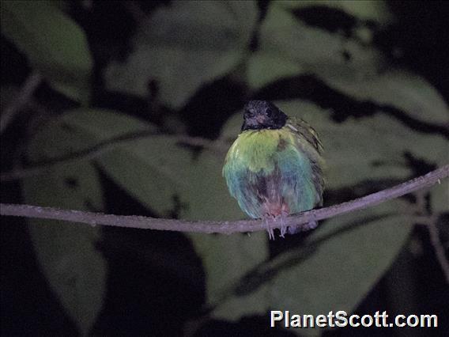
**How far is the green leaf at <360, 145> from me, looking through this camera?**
766 mm

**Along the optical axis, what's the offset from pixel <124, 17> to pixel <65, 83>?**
-198 mm

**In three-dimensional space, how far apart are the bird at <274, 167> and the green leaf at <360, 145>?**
77 mm

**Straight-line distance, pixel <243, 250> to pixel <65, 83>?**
214 mm

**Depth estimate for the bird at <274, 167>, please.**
782 mm

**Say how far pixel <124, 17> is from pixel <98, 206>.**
263 mm

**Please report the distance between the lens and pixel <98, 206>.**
813 mm

